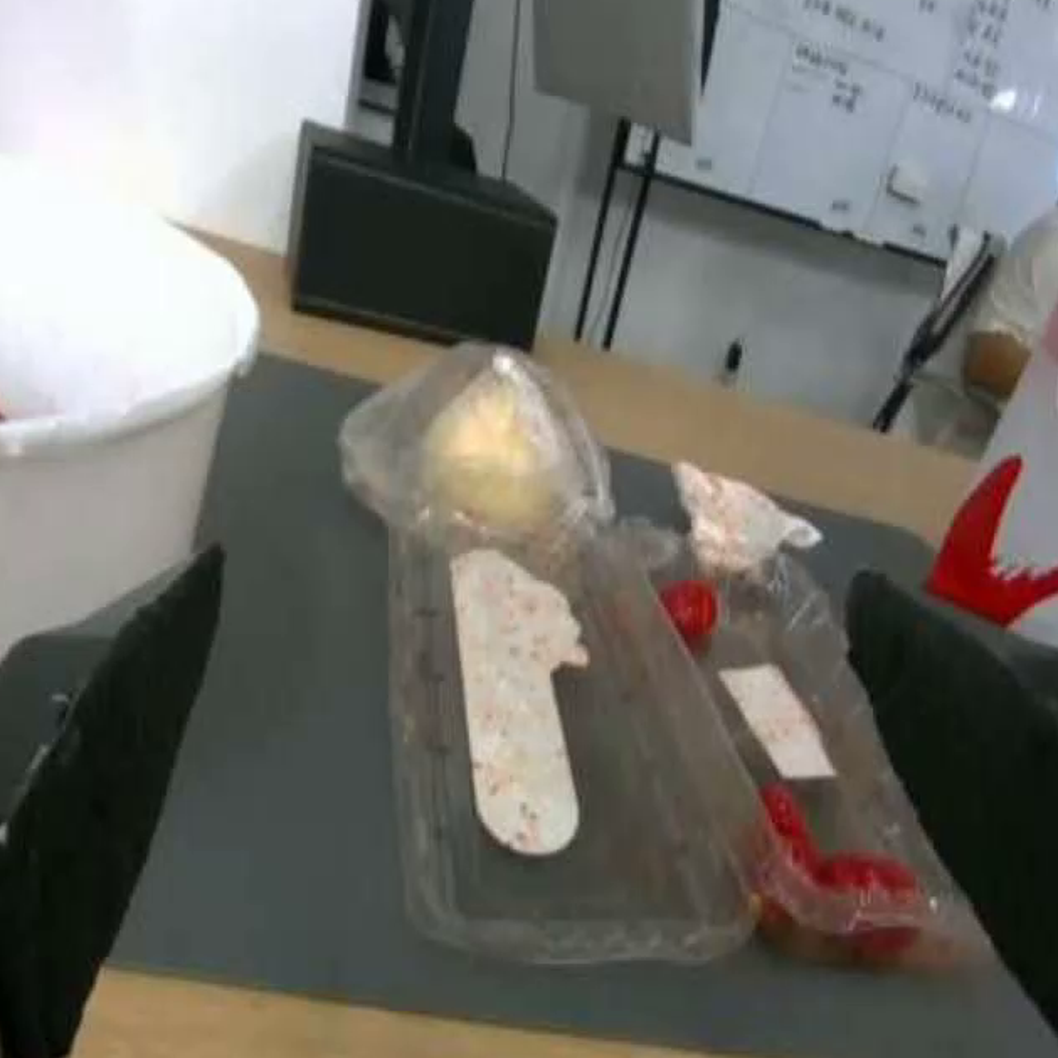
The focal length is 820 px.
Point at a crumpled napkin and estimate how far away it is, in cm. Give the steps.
Location: (730, 515)
Opposite edges: (722, 572), (752, 487)
Span in pixels = √((752 − 722)² + (572 − 487)²) = 90 px
Real span ≈ 4.8 cm
Distance = focal length × real span ÷ span in pixels = 820 × 4.8 ÷ 90 = 43.7 cm
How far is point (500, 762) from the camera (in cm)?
28.4
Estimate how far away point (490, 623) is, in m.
0.333
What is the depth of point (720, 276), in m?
3.088
